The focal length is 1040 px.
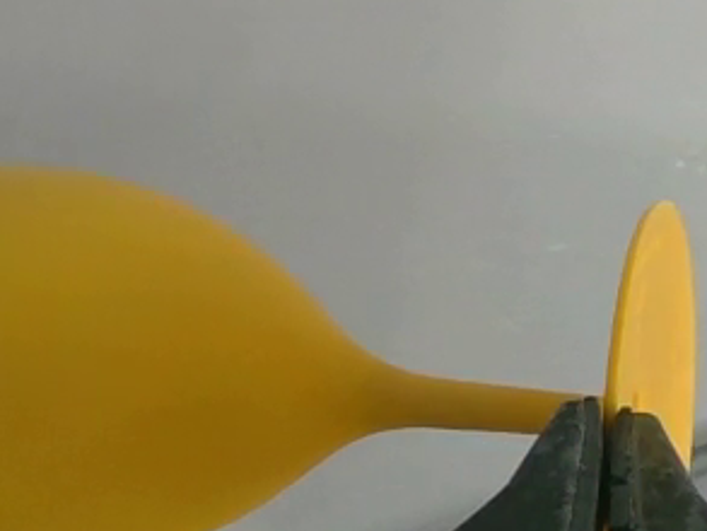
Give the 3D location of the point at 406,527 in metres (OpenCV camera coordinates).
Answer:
(0.050, 0.233, 0.940)

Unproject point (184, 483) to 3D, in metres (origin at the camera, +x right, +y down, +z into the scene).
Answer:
(-0.023, 0.032, 0.161)

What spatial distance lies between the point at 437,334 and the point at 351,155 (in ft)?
0.617

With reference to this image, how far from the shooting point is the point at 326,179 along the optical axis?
1.499 ft

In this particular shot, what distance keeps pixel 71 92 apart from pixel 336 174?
0.366 ft

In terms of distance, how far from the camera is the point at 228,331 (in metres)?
0.162

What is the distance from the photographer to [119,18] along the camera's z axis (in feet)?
1.189

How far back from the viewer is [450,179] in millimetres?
472

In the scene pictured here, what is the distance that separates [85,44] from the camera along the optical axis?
1.216 feet

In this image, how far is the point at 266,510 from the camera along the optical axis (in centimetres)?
82.0

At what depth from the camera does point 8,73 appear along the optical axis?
378 millimetres

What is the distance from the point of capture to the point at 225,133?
1.385 feet

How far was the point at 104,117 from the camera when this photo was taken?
1.324ft

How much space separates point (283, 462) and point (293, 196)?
1.003 ft

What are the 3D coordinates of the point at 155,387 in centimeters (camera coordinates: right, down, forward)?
(-2.7, 1.7, 15.8)

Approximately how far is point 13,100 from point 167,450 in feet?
0.844

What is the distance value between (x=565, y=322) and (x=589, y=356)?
0.064 metres
